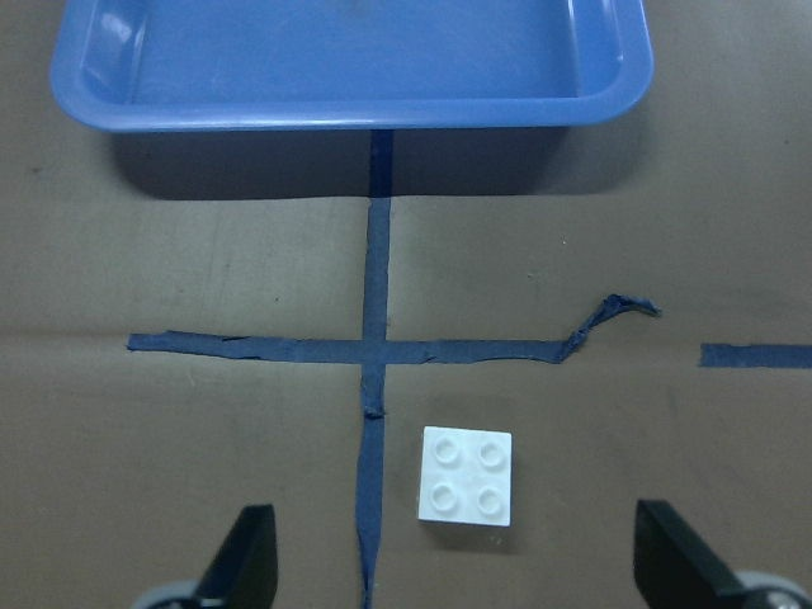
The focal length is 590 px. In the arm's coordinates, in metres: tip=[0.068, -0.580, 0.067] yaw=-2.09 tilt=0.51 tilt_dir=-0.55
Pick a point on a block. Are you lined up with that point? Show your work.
Block: at (466, 462)
Going straight down, the gripper lands at: (442, 524)
Gap right in the image ≈ 0.009 m
Gap up in the image ≈ 0.020 m
Image right, in the arm's axes = (cos(yaw), sin(yaw)) = (cos(-2.09), sin(-2.09)) = (-0.496, -0.868)
Image up, in the arm's axes = (-sin(yaw), cos(yaw)) = (0.868, -0.496)
Move = gap right × image right + gap up × image up = 0.009 × (-0.496, -0.868) + 0.020 × (0.868, -0.496) = (0.013, -0.018) m
New position = tip + move = (0.068, -0.580) + (0.013, -0.018) = (0.081, -0.598) m
Length of the move = √(0.013² + (-0.018)²) = 0.022 m
Lined up (within 0.02 m)? 0.022 ≥ 0.02, so no
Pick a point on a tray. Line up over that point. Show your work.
Tray: at (140, 64)
Going straight down, the gripper lands at: (442, 524)
Gap right in the image ≈ -0.142 m
Gap up in the image ≈ 0.217 m
Image right, in the arm's axes = (cos(yaw), sin(yaw)) = (cos(-2.09), sin(-2.09)) = (-0.496, -0.868)
Image up, in the arm's axes = (-sin(yaw), cos(yaw)) = (0.868, -0.496)
Move = gap right × image right + gap up × image up = -0.142 × (-0.496, -0.868) + 0.217 × (0.868, -0.496) = (0.259, 0.016) m
New position = tip + move = (0.068, -0.580) + (0.259, 0.016) = (0.327, -0.564) m
Length of the move = √(0.259² + 0.016²) = 0.259 m
Already lined up (within 0.02 m)? 0.259 ≥ 0.02, so no
